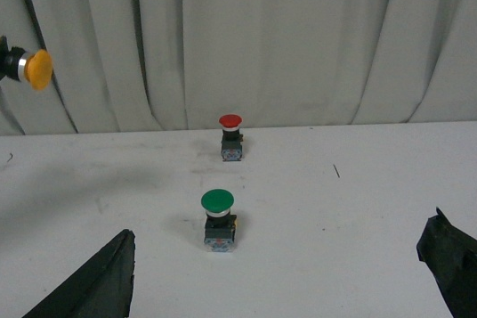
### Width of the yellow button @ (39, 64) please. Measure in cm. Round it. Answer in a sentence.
I'd put it at 3 cm.

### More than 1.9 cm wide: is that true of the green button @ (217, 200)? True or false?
True.

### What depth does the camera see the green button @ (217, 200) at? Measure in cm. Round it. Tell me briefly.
Maybe 40 cm.

